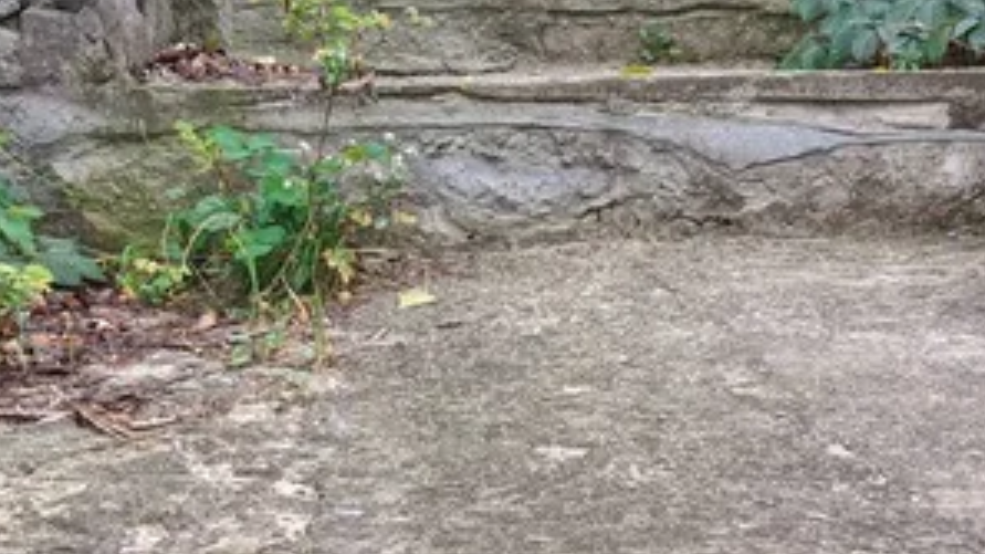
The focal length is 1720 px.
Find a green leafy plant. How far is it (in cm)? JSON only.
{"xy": [270, 223], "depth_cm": 214.4}
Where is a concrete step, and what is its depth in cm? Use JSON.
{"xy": [635, 542], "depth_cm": 143.0}
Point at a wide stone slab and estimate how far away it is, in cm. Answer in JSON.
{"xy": [628, 147], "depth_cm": 233.6}
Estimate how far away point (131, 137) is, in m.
2.258
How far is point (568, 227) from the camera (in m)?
2.356
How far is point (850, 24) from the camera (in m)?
2.492
